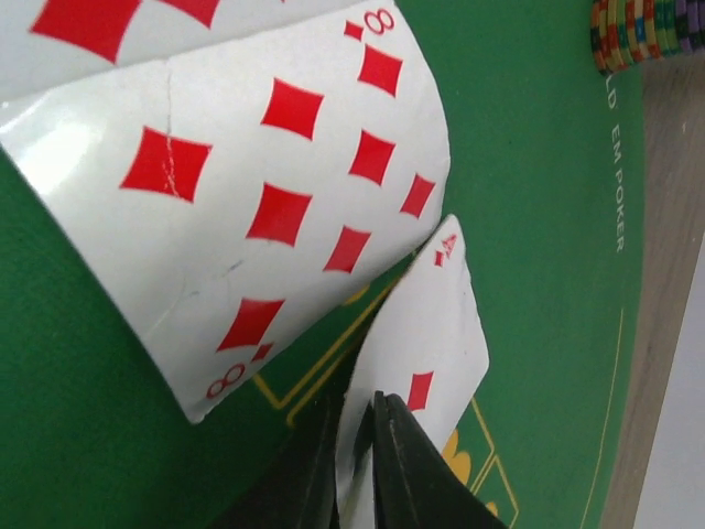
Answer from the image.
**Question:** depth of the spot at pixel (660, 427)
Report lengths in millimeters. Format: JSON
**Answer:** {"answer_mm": 376}

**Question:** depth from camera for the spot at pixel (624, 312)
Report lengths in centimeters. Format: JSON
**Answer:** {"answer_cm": 26}

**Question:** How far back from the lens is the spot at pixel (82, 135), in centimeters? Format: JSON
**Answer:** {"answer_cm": 6}

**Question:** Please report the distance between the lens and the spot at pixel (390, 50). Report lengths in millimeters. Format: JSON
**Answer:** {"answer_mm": 96}

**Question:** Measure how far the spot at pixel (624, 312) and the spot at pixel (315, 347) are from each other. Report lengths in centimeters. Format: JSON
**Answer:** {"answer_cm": 24}

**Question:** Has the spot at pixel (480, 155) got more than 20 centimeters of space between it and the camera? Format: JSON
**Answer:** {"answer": false}

